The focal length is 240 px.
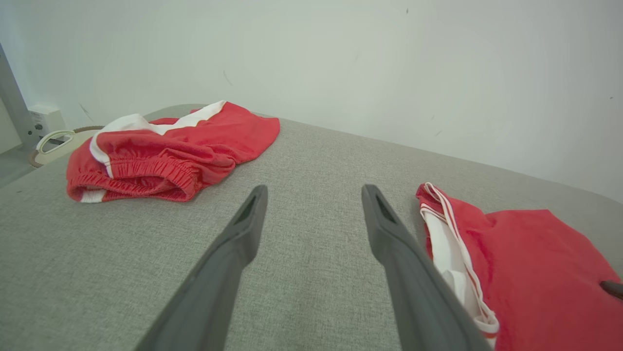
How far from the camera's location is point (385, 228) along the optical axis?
77mm

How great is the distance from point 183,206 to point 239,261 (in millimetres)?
170

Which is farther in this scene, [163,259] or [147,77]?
[147,77]

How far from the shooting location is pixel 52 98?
2.199ft

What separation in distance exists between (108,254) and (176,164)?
0.085 m

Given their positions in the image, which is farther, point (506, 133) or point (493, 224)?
point (506, 133)

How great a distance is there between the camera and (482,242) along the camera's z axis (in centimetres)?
20.9

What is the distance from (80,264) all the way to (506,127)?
2.602 ft

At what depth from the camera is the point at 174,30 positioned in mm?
555

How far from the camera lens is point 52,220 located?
19.1 cm

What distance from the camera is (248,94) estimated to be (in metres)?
0.607

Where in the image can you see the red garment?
[535,273]

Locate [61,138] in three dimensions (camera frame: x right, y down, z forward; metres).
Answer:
(-0.703, -0.084, 0.639)

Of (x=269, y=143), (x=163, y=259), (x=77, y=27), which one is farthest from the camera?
(x=77, y=27)

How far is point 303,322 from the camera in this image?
0.517ft

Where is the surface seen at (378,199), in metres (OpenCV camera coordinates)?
(0.027, 0.012, 0.093)

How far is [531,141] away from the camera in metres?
0.579

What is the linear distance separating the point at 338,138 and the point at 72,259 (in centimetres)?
35.1
